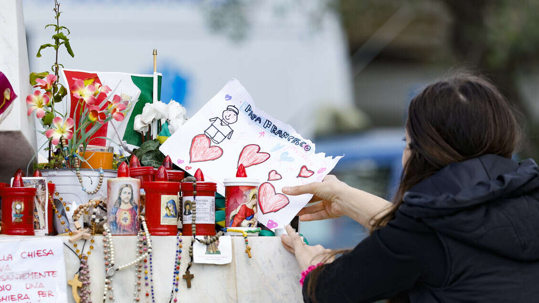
[request] how long the red votive candle seen at (162,204) in real life
[reply] around 0.5 ft
[request] What would a ruler say the candle with jesus image seen at (122,203) is, lengthwise?
[reply] around 0.5 ft
[request] Let me know the depth of the red votive candle seen at (162,204).
[reply] around 5.4 ft
